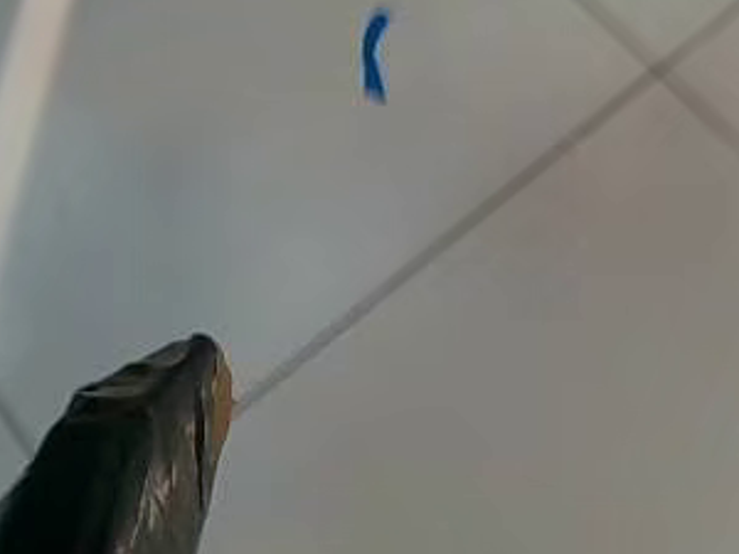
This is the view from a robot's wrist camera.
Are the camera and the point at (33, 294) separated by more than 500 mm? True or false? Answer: true
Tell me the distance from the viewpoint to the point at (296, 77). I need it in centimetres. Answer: Its depth is about 87.5 cm.
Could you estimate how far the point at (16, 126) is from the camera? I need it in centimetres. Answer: It's about 88.8 cm away.
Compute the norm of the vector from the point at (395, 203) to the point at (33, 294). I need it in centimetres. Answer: Around 31.2 cm, point to point.
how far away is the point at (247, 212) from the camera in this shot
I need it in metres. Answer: I'd estimate 0.848 m.
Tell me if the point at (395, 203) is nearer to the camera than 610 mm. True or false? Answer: false
